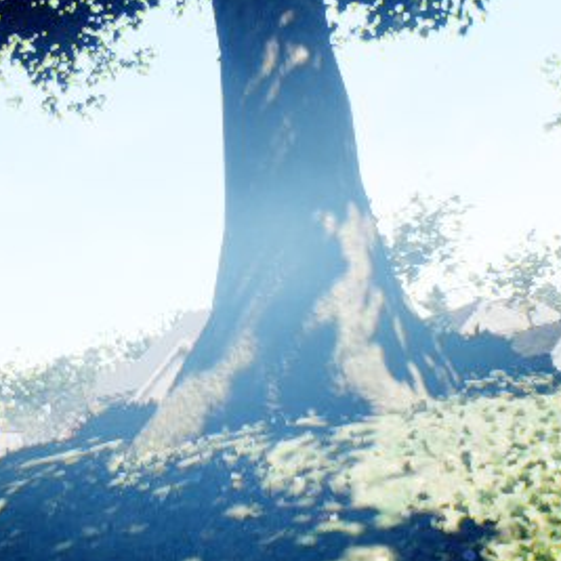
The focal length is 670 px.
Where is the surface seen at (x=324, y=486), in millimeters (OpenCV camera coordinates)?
(368, 1879, 6291)

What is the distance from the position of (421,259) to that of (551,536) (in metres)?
69.9

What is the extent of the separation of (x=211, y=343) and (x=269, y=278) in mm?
1187

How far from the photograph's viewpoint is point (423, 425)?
7.68 m

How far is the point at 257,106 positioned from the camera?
30.1ft

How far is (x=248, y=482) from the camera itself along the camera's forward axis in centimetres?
665

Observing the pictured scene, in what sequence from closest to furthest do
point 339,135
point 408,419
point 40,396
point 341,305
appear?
1. point 408,419
2. point 341,305
3. point 339,135
4. point 40,396

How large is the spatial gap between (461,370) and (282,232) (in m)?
7.80

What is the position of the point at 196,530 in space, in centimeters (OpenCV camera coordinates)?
(-82, 232, 628)

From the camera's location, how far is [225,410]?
8823 millimetres

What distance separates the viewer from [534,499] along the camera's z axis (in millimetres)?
5501

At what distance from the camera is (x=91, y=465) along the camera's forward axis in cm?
891

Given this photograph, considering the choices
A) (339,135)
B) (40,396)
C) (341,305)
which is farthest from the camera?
(40,396)

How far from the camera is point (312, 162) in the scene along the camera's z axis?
899 cm

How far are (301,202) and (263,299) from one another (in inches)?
53.7

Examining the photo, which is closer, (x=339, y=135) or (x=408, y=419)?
(x=408, y=419)

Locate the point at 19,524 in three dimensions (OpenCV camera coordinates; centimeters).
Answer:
(-303, 280, 756)

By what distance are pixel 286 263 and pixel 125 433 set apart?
161 inches

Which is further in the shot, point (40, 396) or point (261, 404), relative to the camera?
point (40, 396)

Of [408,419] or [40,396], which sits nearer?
[408,419]

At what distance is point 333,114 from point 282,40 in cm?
124

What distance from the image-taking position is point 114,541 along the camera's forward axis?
6526 mm

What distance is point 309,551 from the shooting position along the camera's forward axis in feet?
18.0
